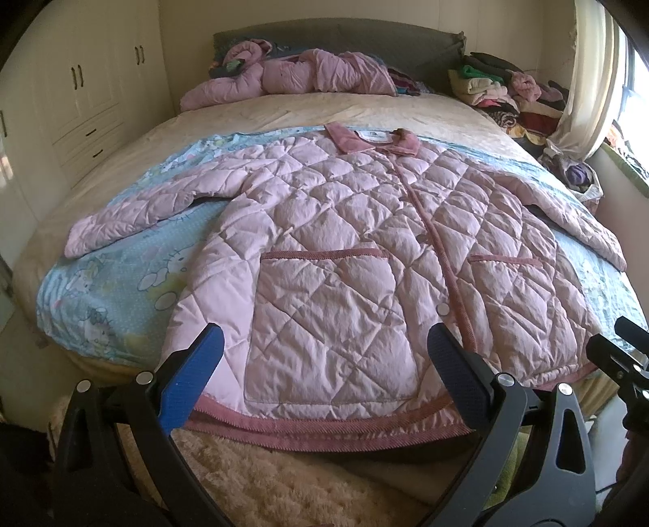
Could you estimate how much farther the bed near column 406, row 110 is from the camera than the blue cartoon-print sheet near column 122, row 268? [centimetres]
67.1 centimeters

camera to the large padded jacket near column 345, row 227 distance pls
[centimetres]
30.7 centimeters

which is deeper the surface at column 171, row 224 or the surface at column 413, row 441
the surface at column 171, row 224

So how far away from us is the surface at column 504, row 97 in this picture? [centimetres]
111.7 centimeters

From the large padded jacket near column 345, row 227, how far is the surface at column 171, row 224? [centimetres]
29.9 centimeters

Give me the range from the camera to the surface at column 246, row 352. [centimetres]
20.2 centimeters

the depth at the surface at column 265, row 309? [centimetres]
23.3 centimeters

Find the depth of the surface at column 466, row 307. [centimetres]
21.5 centimeters

